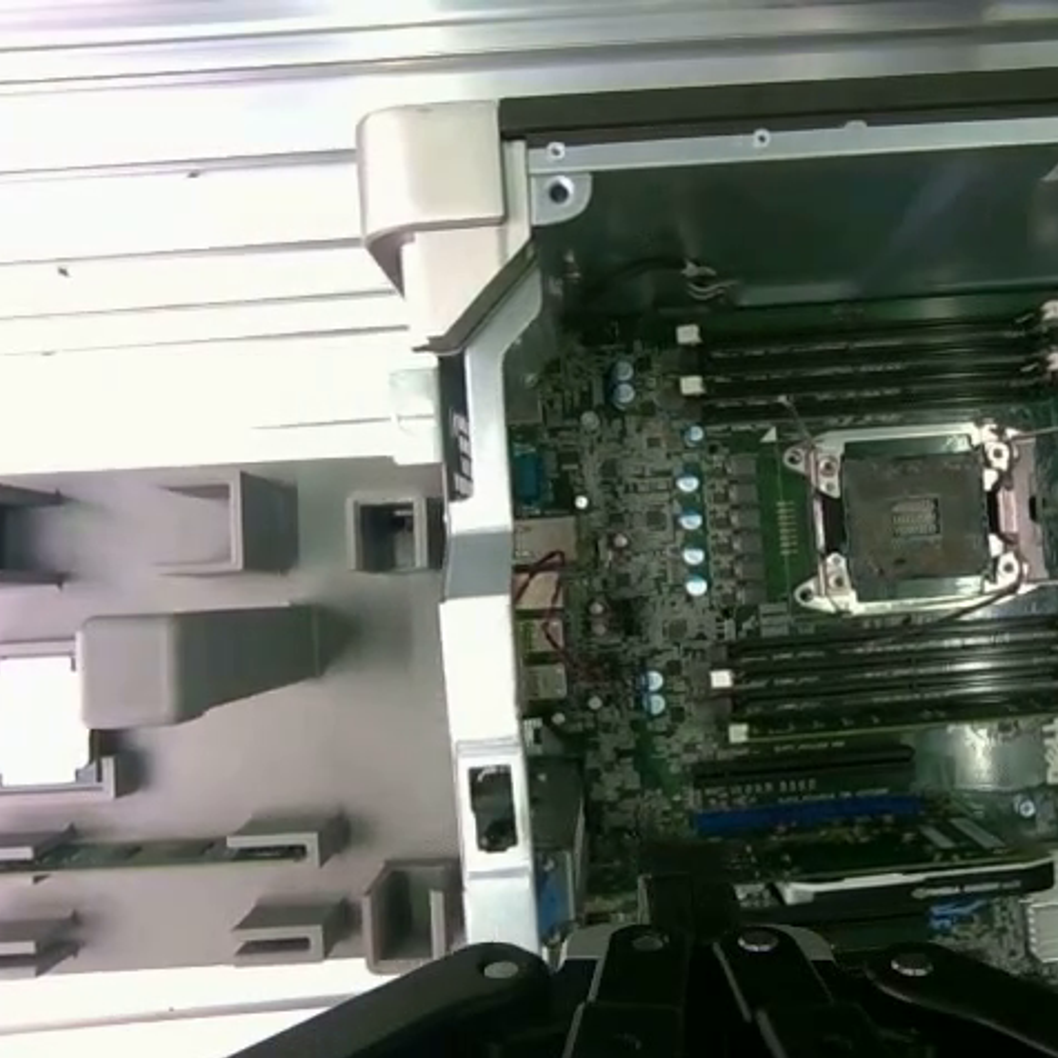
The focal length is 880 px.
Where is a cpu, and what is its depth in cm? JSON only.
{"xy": [32, 723], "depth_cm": 34.9}
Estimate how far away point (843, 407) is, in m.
0.36
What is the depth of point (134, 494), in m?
0.37
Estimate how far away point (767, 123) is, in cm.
21.3
